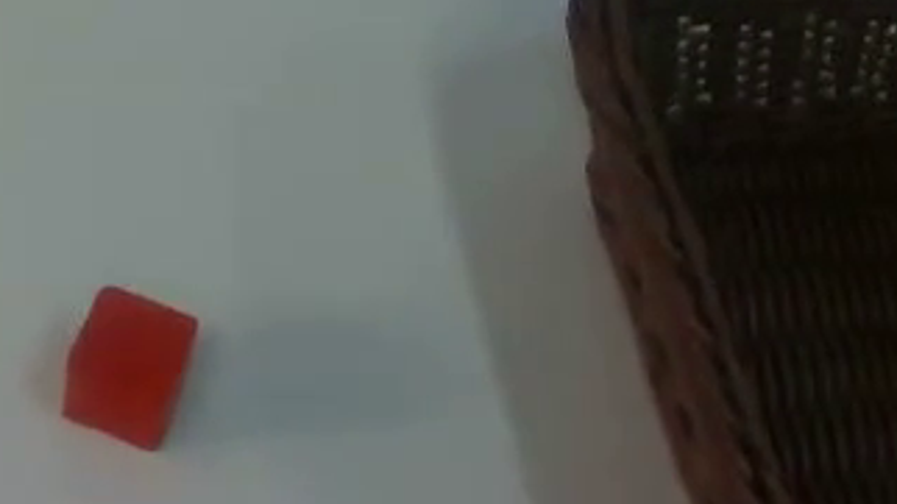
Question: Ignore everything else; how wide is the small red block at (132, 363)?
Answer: ~1.2 in.

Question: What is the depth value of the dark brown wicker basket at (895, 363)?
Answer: ~20.0 in.

